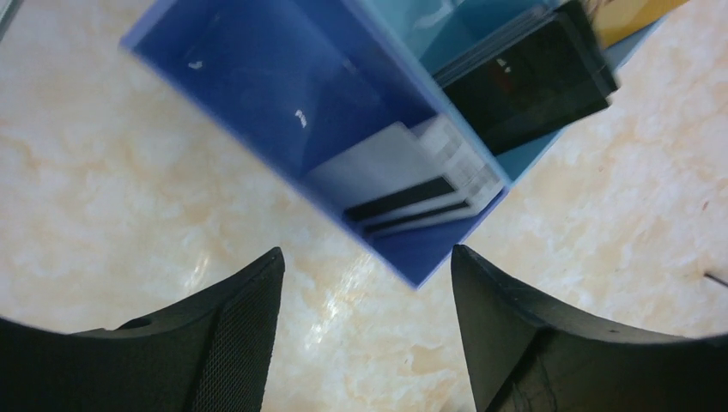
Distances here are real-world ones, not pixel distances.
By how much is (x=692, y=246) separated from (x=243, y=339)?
0.452 m

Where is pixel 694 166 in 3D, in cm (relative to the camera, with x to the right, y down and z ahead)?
(30.2, -3.7, 34.2)

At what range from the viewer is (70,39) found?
182 mm

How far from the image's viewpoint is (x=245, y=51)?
0.203m

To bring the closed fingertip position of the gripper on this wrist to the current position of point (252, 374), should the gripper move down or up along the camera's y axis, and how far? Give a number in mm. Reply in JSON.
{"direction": "down", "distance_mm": 30}

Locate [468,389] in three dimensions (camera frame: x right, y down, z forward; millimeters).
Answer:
(87, 163, 328)

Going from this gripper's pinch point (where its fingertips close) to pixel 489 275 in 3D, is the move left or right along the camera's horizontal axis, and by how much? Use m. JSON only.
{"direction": "right", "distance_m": 0.035}

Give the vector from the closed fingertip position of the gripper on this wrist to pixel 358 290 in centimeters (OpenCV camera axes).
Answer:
(-0.8, 4.2, 11.9)

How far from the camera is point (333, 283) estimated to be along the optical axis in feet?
0.855

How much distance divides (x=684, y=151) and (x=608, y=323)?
356 millimetres

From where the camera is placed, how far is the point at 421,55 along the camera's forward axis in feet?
0.763

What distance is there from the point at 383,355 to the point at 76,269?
21.1cm

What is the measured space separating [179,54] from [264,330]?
14.9 centimetres

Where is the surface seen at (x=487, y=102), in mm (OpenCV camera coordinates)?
(63, -55, 198)

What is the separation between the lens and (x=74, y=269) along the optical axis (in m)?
0.208

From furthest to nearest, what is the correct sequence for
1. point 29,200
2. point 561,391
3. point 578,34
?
1. point 29,200
2. point 578,34
3. point 561,391

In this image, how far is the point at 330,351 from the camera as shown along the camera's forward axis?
274 millimetres

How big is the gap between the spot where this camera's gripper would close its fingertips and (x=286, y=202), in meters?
0.104

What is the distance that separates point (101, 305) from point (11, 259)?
49 mm

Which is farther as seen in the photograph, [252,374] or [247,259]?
[247,259]

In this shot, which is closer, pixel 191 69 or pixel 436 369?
pixel 191 69

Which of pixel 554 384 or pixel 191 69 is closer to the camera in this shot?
pixel 554 384

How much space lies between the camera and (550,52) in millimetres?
169

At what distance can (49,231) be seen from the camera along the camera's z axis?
0.200 meters

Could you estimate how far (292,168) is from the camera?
22.5 centimetres

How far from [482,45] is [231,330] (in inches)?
6.82

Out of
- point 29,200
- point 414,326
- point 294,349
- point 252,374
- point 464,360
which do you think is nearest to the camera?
point 252,374
